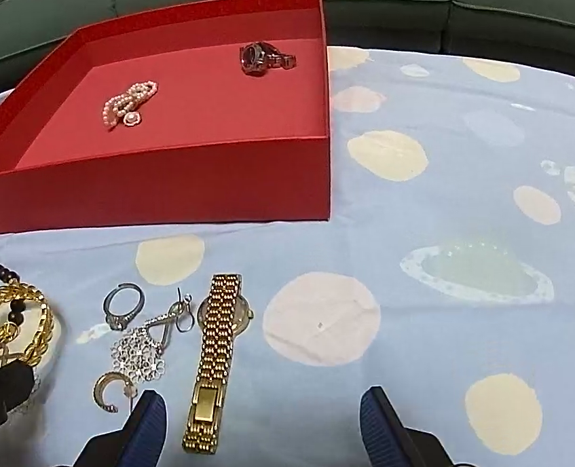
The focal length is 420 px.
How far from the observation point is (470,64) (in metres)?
0.31

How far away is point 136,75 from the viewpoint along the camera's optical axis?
1.137 feet

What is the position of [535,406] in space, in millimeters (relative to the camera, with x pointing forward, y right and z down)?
(132, 99, 63)

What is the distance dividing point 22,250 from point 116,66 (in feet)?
0.78

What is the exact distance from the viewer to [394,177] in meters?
0.22

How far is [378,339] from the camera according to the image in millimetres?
159

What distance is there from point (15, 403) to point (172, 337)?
0.239 feet

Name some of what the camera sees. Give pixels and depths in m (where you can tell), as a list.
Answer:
- gold watch [216, 362]: 0.157 m
- blue cloth [531, 253]: 0.181 m
- gold bangle [9, 328]
- dark watch [265, 58]: 0.307 m
- gold hoop earring [114, 389]
- ring [124, 304]

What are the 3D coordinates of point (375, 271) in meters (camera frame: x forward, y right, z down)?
(0.181, 0.039, 0.016)

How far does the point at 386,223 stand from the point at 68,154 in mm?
227

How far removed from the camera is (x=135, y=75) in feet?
1.14

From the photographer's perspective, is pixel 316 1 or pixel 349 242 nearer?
pixel 349 242

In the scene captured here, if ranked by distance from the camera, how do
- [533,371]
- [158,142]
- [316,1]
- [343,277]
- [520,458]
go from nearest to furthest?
[520,458], [533,371], [343,277], [158,142], [316,1]

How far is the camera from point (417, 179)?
0.720 ft

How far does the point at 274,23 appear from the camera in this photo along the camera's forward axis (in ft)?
1.14

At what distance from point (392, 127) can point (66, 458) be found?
9.83 inches

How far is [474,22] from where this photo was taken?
719mm

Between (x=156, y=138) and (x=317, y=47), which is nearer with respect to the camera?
(x=156, y=138)
